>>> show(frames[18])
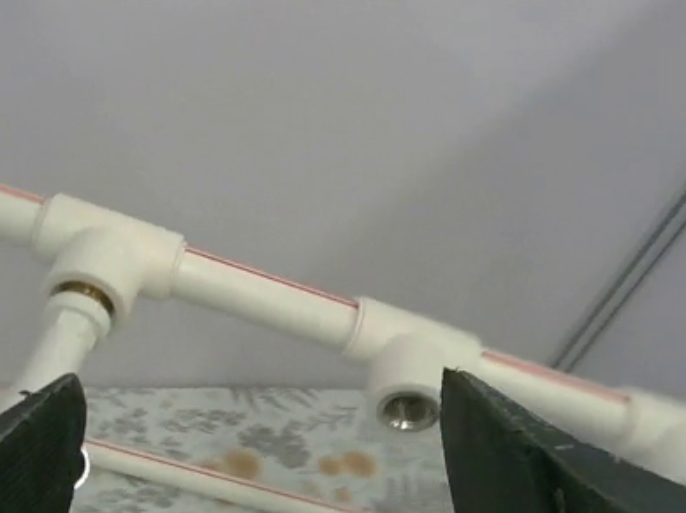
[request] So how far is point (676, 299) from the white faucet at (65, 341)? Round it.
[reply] 35 inches
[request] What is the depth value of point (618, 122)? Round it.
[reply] 32 inches
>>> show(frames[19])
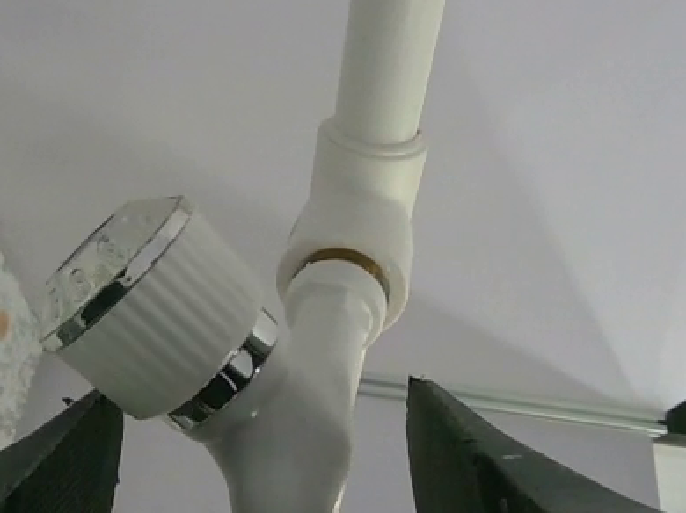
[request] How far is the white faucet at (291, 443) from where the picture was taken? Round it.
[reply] 6 inches
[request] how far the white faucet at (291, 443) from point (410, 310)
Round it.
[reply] 29 inches
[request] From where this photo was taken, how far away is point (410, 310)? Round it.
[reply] 34 inches
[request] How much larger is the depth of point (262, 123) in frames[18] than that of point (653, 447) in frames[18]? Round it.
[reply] 11 inches
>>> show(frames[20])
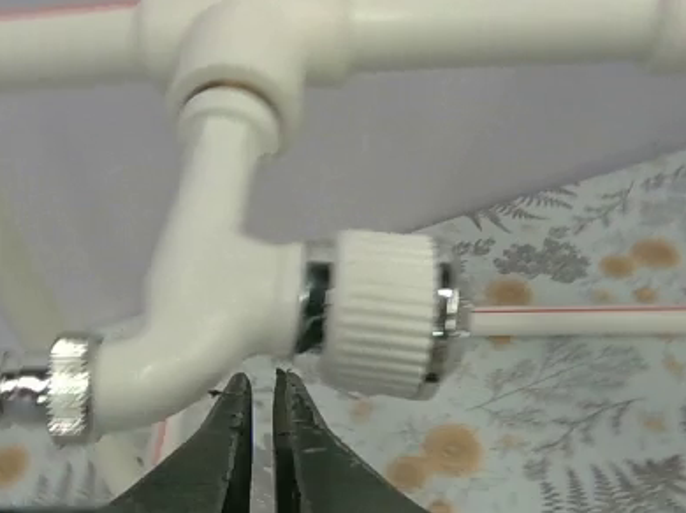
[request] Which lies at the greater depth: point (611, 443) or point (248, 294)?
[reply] Point (611, 443)
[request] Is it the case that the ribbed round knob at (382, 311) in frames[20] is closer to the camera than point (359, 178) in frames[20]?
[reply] Yes
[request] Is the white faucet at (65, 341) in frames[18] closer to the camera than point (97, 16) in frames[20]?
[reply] No
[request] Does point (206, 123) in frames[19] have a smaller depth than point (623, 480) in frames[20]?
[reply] No
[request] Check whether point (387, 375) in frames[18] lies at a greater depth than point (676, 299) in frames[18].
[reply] No
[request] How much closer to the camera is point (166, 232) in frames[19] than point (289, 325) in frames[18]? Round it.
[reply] 7 inches
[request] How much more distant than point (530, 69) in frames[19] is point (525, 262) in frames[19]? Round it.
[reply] 9 inches
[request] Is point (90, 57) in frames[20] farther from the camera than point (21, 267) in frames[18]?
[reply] No
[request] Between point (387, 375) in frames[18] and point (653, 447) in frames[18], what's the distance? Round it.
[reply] 6 inches
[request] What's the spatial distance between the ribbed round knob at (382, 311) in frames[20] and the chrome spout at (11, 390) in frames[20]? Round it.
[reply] 3 inches
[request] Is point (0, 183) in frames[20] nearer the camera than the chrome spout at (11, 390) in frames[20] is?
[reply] No
